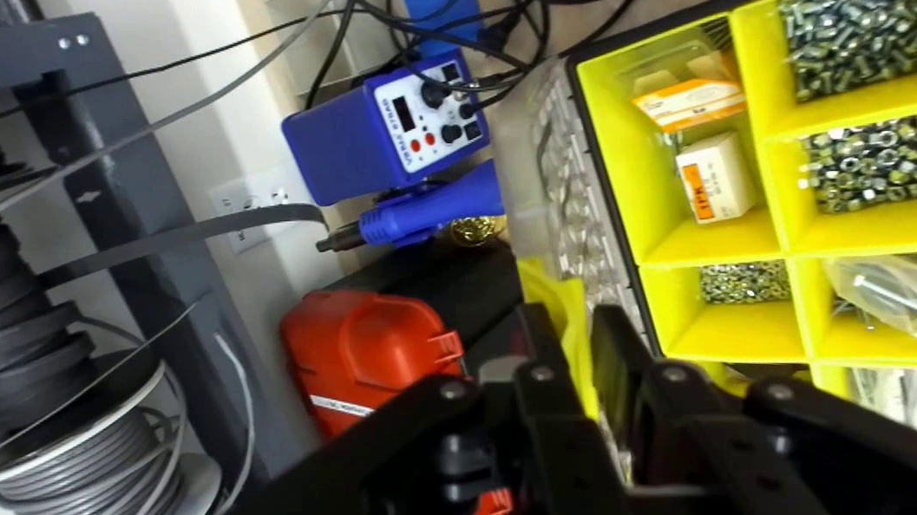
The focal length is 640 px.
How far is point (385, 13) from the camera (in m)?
0.589
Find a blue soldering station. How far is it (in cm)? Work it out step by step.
Pixel: (390, 132)
Opposite edges: (370, 79), (419, 240)
Size in the image = sqrt((419 - 370)^2 + (240 - 79)^2) = 168 px
Real size ≈ 16.0 cm
Distance = focal length * real size / size in the image = 640 * 16.0 / 168 = 61.0 cm
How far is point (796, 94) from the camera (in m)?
0.444
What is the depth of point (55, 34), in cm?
47.9
